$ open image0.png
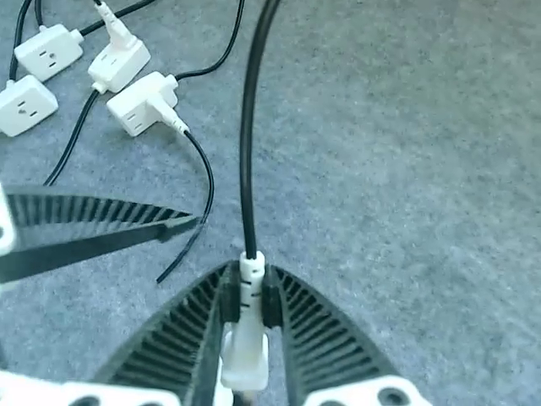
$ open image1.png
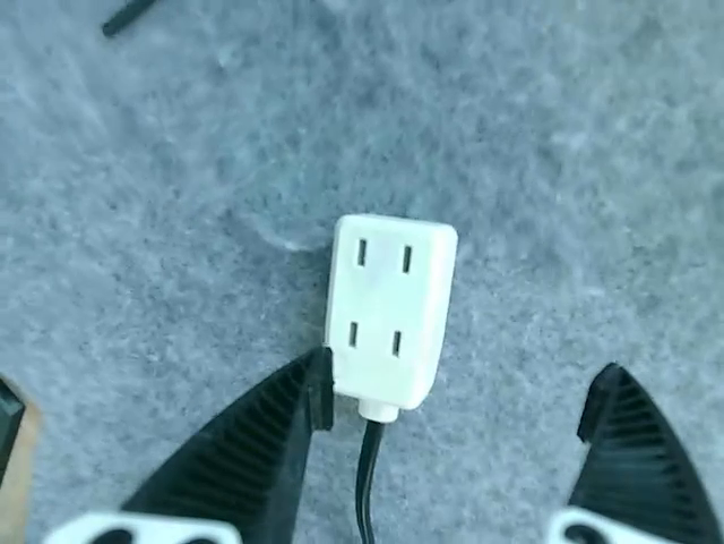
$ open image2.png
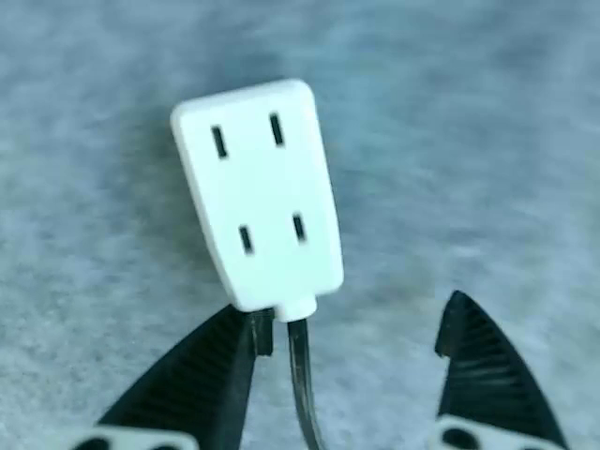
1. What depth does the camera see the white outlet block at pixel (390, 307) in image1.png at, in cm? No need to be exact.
Somewhere near 13 centimetres.
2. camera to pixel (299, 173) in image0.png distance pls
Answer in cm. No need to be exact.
I'd say 27 centimetres.
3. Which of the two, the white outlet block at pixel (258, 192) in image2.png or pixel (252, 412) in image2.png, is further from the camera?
Pixel (252, 412) in image2.png, by depth.
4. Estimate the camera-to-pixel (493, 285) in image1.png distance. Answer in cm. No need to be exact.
Approximately 15 centimetres.
